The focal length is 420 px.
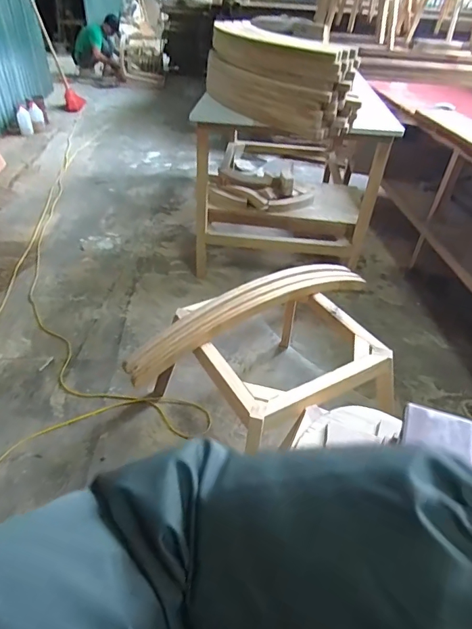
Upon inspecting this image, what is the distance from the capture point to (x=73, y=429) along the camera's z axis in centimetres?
134.6

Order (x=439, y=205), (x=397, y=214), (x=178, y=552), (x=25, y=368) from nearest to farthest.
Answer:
1. (x=178, y=552)
2. (x=25, y=368)
3. (x=439, y=205)
4. (x=397, y=214)

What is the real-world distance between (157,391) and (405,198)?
1.854 metres

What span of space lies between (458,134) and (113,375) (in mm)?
1690

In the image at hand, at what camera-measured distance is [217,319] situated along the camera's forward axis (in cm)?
114.7

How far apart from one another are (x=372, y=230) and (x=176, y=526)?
2299mm

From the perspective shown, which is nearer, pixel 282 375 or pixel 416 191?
pixel 282 375

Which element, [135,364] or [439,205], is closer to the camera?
[135,364]

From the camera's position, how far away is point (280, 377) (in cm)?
156.1

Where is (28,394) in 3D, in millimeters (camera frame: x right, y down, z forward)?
(-719, 277, 1438)

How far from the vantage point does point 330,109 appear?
1.321 metres

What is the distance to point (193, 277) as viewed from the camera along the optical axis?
2.091m

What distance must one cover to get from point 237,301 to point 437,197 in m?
1.375

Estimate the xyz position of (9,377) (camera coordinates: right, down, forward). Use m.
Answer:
(-0.831, 0.232, 1.527)

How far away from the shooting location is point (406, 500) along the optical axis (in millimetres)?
170

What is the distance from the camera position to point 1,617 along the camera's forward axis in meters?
0.171

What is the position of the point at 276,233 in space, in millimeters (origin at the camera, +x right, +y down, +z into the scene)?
(211, -418, 2149)

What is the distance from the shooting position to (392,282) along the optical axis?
211.2cm

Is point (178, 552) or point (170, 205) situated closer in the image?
point (178, 552)

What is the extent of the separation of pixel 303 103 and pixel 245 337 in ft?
2.905

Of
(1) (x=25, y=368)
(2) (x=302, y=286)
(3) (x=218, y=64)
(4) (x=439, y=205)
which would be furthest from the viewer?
(4) (x=439, y=205)

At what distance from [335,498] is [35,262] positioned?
2.260 meters

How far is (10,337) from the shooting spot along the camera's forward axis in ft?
5.428
